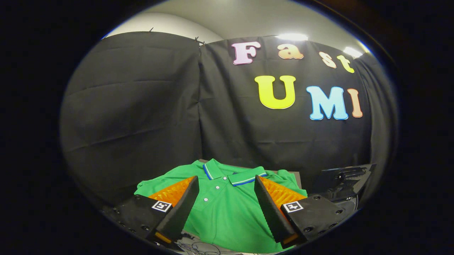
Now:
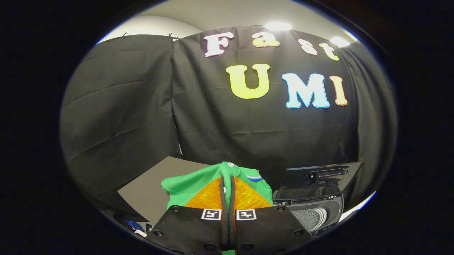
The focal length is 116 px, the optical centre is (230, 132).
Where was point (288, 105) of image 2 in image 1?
[311, 117]
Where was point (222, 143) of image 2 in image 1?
[246, 151]
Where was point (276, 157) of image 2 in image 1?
[297, 167]
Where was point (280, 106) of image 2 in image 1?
[304, 117]
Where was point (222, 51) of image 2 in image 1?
[250, 60]
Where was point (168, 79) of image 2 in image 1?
[196, 82]
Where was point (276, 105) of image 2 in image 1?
[301, 116]
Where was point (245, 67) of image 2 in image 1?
[273, 78]
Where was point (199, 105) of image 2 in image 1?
[227, 112]
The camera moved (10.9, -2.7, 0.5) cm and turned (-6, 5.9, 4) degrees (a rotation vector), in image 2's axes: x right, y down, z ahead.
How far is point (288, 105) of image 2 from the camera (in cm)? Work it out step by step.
Same point in image 1: (311, 117)
Lens distortion: too large to triangulate
Estimated depth ≈ 75.8 cm
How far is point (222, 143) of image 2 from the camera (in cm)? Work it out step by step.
Same point in image 1: (246, 151)
Lens distortion: small
With the camera's turn undone = (246, 151) rotated by (6, -5.9, -4) degrees = (235, 138)
Parallax in x = 235 − 222 = 13 px
Pixels from centre = 235 − 230 = 5 px
Depth = (focal length × move right − pixels from centre × move ahead) ÷ parallax = (116 × 10.9 − 5 × 0.5) ÷ 13 = (1264.4 − 2.5) ÷ 13 = 1261.9 ÷ 13 = 97.1 cm
